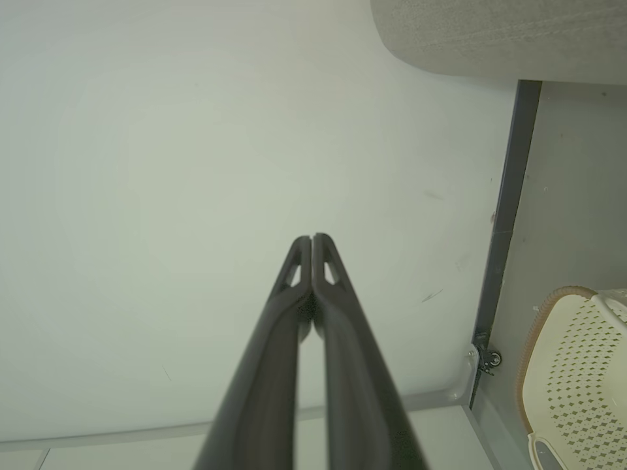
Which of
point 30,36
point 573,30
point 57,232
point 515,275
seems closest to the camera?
point 573,30

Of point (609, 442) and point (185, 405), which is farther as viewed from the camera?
point (185, 405)

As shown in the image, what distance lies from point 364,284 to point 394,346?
0.716 ft

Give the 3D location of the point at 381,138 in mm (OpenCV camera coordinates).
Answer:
(117, -166, 561)

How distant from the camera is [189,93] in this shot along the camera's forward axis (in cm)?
48.4

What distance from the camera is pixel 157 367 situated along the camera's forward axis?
0.732 m

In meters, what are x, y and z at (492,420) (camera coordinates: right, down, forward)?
(0.442, 0.459, 0.804)

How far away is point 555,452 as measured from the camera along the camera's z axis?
0.460m

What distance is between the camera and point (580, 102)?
49.9 centimetres

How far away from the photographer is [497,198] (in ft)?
2.126

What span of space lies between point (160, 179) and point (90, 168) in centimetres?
11.3

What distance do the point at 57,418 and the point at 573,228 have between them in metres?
1.204

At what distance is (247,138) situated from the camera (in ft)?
1.740

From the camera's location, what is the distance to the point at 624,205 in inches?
17.86

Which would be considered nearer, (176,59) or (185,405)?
(176,59)

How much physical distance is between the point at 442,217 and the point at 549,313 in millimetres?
268

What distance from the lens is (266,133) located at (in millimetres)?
530

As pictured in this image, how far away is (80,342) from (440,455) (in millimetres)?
852

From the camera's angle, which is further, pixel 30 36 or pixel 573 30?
pixel 30 36

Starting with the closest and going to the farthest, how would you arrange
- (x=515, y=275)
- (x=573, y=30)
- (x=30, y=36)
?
(x=573, y=30), (x=30, y=36), (x=515, y=275)

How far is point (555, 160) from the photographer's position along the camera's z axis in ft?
1.832

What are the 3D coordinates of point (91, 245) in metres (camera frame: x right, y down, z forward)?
(-0.409, 0.019, 0.570)

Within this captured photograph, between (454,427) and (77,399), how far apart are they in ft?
3.052
